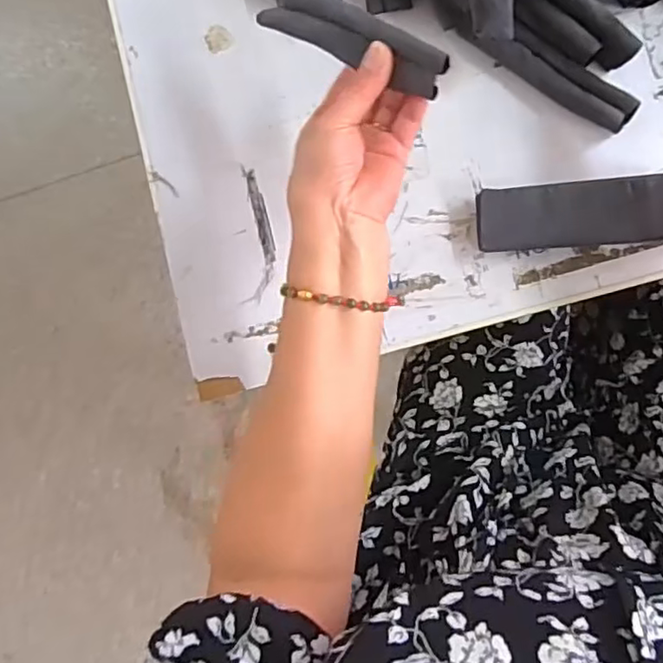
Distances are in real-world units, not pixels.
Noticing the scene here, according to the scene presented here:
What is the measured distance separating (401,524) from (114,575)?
1.241 m

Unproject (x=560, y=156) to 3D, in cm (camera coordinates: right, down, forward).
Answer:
(18.5, -14.1, 45.8)

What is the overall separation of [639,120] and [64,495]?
147.1 cm

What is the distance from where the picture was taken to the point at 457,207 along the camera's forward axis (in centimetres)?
47.9

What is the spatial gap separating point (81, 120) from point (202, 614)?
162.8 centimetres

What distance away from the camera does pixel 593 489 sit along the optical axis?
414 millimetres

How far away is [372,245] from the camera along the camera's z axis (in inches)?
14.66

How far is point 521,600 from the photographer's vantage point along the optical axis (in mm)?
284

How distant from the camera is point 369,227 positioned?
37.0 centimetres

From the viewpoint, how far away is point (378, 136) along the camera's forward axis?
398mm

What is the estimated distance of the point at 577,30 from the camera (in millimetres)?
414

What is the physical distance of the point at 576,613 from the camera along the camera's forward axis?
0.280 m

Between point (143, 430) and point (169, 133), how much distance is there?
1.061 meters

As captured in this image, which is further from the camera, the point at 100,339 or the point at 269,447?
the point at 100,339

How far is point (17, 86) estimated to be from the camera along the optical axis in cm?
162.5

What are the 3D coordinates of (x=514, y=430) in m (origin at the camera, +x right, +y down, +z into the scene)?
(0.152, 0.078, 0.496)

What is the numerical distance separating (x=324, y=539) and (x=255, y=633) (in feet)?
0.234

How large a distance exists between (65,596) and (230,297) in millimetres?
1308

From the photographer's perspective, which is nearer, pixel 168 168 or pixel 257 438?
pixel 257 438

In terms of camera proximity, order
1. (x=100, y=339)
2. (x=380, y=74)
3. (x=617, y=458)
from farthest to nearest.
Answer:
(x=100, y=339) > (x=617, y=458) > (x=380, y=74)

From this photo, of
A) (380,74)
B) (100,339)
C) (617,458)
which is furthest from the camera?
(100,339)

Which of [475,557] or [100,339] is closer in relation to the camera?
[475,557]

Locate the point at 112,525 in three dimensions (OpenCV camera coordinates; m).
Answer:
(-0.469, 0.418, 1.528)
